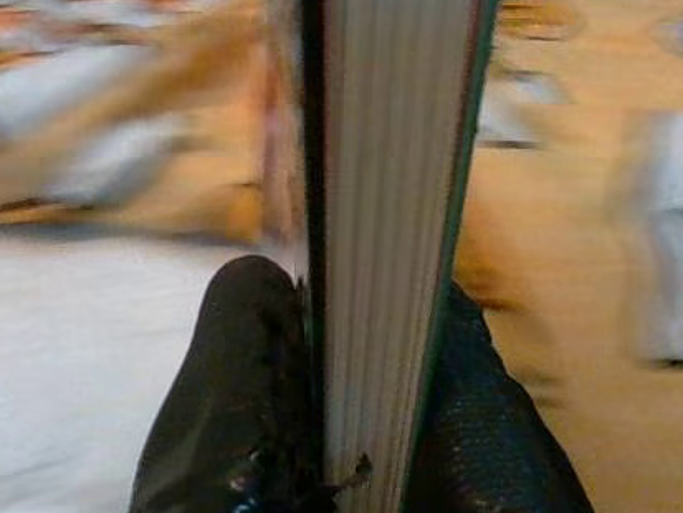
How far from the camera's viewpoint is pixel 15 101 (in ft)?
1.202

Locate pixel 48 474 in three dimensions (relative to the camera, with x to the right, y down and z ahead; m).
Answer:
(-0.139, 0.103, 0.309)

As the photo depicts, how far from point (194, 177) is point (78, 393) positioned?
0.142 m

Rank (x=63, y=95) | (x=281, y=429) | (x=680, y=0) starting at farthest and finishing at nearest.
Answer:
(x=680, y=0), (x=63, y=95), (x=281, y=429)

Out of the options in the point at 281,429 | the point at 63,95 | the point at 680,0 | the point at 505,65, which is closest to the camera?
the point at 281,429

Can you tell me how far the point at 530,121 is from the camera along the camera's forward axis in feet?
1.621

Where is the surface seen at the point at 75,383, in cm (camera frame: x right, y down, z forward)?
(-13.7, 6.5, 33.4)

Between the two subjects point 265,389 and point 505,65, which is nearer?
point 265,389

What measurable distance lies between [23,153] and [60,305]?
0.301 feet

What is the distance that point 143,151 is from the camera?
0.397 metres

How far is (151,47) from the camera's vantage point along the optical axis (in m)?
0.420

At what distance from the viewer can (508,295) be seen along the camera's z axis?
1.213 ft

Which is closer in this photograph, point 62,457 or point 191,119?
point 62,457

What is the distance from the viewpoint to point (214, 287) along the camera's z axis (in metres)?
0.083

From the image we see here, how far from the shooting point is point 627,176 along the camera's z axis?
0.447 meters

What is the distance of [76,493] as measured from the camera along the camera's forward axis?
310 mm

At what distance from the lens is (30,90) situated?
373mm

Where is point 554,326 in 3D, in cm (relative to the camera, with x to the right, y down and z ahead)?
(10.9, 3.6, 36.0)

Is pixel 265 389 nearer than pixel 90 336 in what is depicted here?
Yes

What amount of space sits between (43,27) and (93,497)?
0.511 meters

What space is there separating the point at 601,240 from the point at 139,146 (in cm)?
27.2

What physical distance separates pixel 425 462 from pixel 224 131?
1.299ft

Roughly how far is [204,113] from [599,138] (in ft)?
0.944
